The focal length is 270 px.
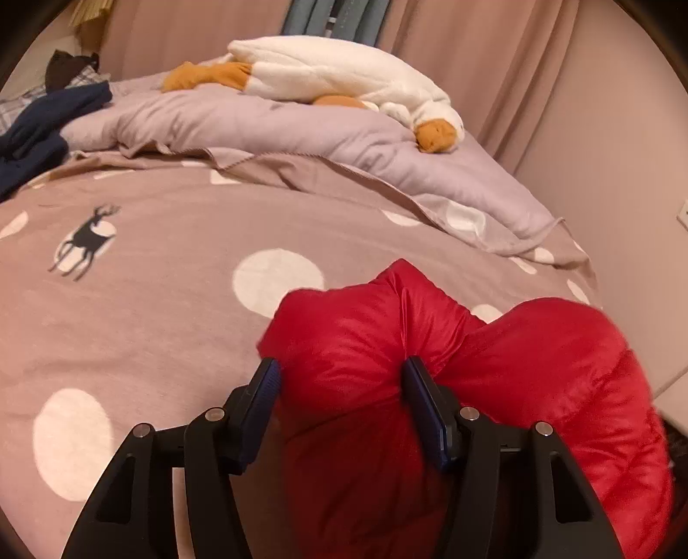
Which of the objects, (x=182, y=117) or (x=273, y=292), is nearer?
(x=273, y=292)

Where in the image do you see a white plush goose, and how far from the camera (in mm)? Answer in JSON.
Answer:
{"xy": [344, 72], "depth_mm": 406}

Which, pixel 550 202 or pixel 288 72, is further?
pixel 550 202

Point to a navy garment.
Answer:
[32, 129]

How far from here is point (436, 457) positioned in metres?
0.061

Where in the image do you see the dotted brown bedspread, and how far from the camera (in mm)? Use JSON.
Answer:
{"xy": [149, 323], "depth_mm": 140}

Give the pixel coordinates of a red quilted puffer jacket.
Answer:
[538, 367]

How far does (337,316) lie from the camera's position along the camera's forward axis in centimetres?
11.4

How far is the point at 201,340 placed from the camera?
0.147 m

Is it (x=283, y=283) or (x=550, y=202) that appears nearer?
(x=283, y=283)

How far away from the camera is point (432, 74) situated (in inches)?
33.48

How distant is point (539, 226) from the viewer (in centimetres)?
40.2

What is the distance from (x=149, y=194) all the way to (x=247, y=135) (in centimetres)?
13.3

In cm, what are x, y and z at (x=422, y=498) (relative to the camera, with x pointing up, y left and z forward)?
(-6.9, -2.5, 6.1)

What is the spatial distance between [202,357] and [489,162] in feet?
2.719

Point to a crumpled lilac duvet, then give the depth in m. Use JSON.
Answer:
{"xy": [257, 124], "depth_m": 0.273}

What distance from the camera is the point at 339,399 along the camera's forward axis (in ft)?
0.302

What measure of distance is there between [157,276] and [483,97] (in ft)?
4.443

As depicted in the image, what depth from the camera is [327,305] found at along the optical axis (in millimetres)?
121

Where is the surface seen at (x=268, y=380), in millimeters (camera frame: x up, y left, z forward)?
(-37, 28, 92)

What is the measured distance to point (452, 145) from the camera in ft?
1.703
